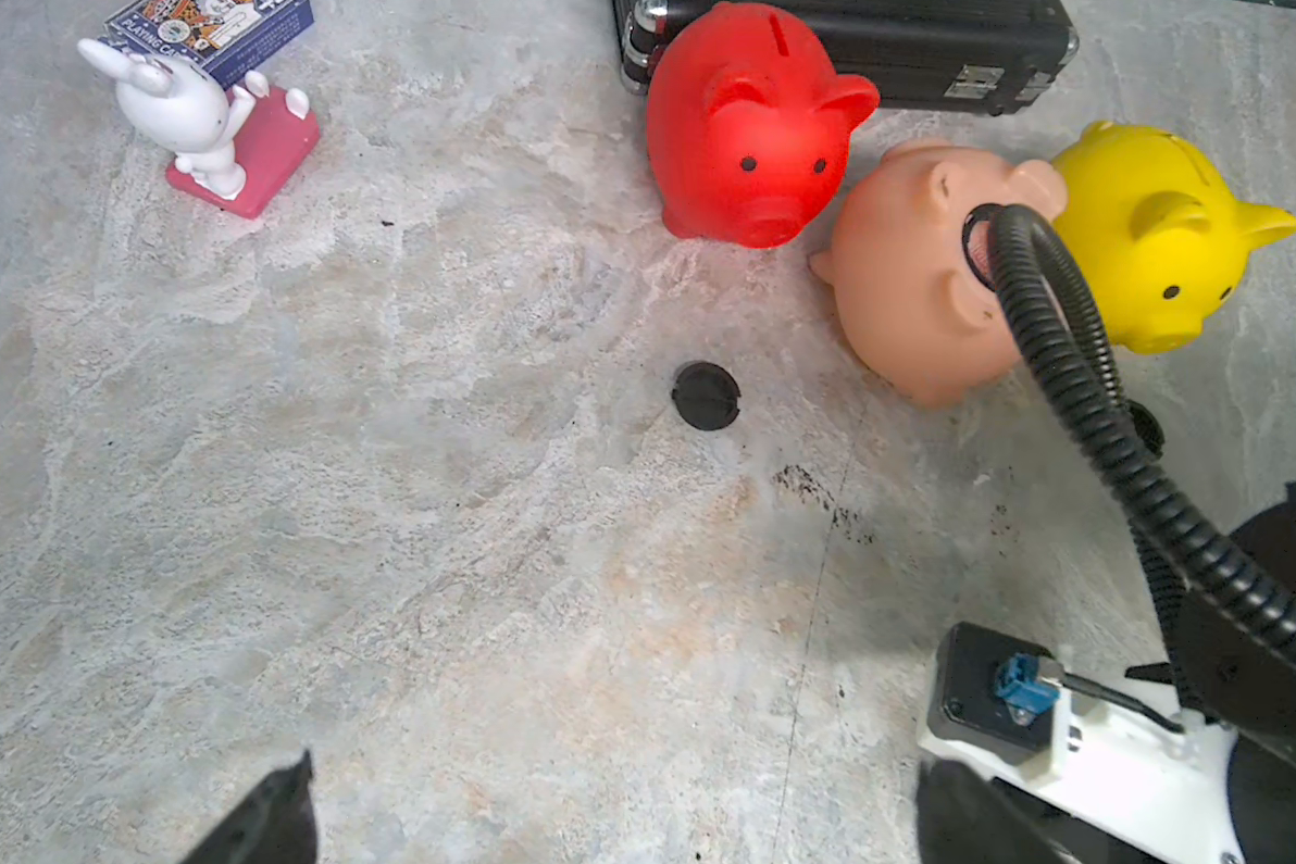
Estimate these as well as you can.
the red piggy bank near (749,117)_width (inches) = 4.3
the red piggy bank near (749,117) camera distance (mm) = 351
